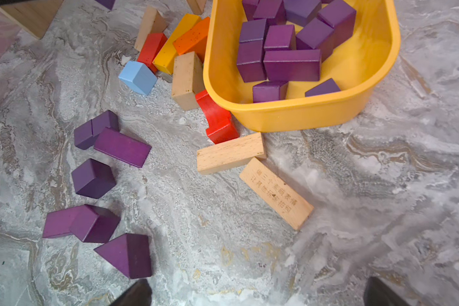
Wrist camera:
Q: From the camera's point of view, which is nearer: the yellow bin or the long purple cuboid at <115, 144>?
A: The yellow bin.
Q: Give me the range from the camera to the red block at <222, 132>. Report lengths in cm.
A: 23.0 cm.
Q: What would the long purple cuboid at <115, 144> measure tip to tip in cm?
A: 6.5 cm.
